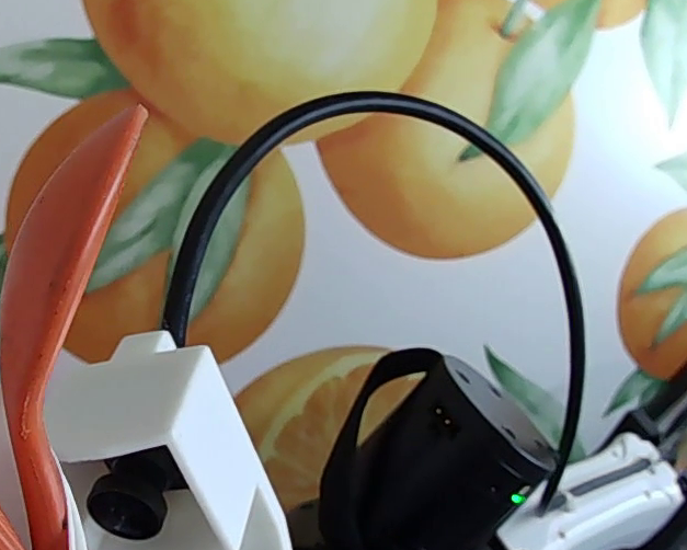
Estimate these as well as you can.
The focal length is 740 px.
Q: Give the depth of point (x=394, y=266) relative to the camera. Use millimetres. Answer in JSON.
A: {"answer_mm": 676}
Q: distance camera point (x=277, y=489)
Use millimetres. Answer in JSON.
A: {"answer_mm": 716}
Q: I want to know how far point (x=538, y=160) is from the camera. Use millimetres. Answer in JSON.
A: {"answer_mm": 669}
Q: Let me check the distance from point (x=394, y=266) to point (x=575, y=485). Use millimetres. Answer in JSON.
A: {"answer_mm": 328}
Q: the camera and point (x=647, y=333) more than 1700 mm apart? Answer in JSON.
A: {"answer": false}
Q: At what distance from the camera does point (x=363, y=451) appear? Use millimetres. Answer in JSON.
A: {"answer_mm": 248}
